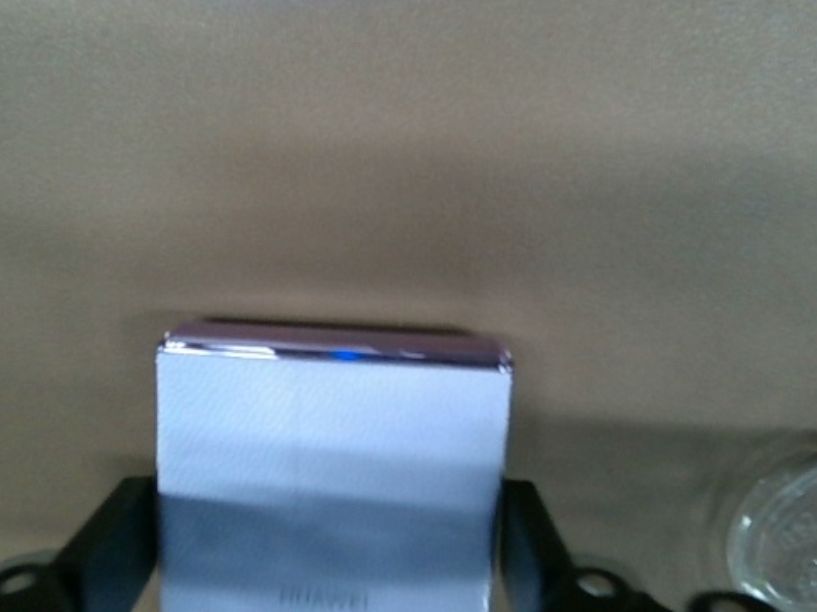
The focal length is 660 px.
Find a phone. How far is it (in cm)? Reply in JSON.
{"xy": [330, 457], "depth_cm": 13.6}
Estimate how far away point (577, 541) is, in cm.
16.9
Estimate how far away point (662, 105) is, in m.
0.139
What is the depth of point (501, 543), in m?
0.143
